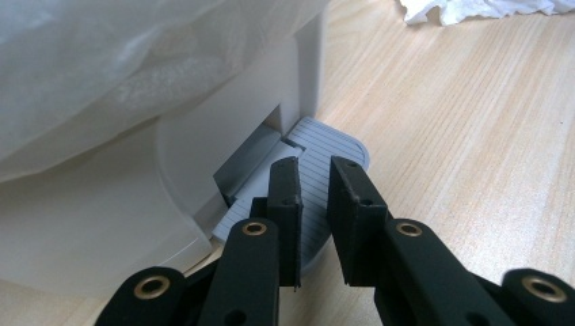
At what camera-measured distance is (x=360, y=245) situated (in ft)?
0.237

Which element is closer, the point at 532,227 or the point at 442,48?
the point at 532,227

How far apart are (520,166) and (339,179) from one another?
0.320 ft

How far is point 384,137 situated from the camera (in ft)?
0.476

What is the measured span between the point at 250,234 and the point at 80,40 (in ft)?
0.154

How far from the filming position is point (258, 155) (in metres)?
0.128

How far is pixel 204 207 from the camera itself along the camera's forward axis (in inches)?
3.92

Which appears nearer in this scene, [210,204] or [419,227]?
[419,227]

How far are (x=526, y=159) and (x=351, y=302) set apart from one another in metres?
0.102

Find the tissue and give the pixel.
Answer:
[475, 8]

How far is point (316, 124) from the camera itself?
137mm

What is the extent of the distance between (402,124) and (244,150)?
0.082 meters

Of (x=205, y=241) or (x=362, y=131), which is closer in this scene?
(x=205, y=241)

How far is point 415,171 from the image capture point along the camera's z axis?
5.19 inches

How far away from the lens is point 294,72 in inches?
4.58

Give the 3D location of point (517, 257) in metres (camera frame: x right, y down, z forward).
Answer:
(0.084, 0.034, 0.106)

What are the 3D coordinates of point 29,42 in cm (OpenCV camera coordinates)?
(-2.6, -1.2, 2.9)

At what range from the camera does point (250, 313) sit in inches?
1.81
